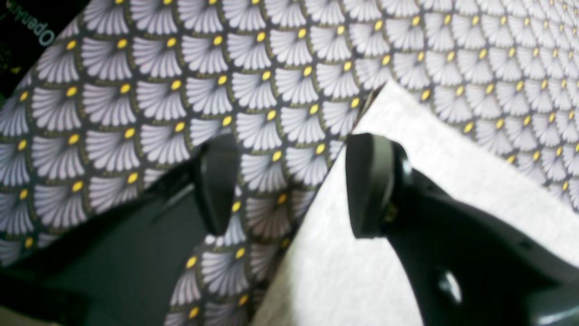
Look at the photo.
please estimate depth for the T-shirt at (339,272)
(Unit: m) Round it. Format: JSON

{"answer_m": 0.16}

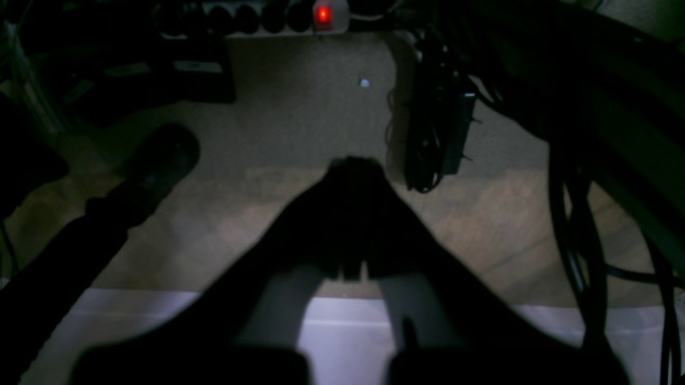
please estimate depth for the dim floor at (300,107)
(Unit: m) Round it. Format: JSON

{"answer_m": 0.66}

